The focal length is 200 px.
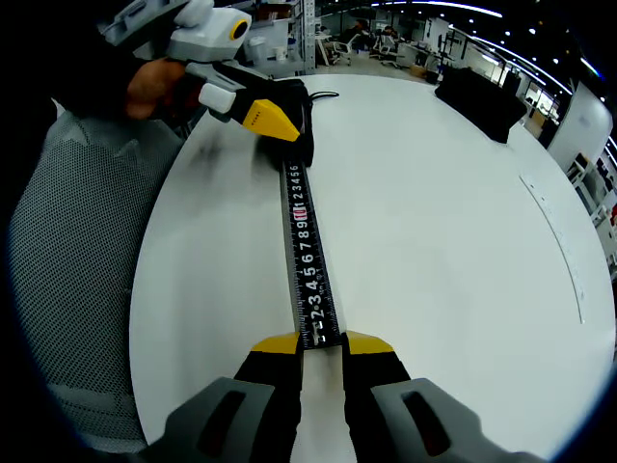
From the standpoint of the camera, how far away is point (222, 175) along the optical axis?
0.21 metres

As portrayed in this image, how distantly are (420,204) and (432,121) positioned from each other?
237 millimetres

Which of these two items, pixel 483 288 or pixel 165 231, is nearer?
pixel 483 288

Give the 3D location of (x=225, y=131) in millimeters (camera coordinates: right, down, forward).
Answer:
(-143, -166, 270)

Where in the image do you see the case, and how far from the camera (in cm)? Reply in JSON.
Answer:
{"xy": [291, 116], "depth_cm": 16.6}

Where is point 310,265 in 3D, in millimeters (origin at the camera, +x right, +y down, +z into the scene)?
(-3, 20, 139)

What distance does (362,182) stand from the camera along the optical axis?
196mm

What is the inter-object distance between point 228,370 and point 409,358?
126 millimetres

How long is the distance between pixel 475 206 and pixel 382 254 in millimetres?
142

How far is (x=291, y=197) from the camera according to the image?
171mm

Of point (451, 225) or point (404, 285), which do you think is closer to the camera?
point (404, 285)

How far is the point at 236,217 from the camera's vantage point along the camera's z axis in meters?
0.18

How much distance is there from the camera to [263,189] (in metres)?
0.20

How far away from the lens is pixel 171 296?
5.42 inches

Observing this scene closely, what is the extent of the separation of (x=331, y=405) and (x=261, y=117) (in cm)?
22.2

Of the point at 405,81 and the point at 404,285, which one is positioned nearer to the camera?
the point at 404,285

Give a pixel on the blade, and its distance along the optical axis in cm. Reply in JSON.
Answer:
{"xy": [308, 261], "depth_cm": 14.1}

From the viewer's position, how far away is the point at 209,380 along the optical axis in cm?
10.5

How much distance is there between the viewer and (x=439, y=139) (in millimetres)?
250
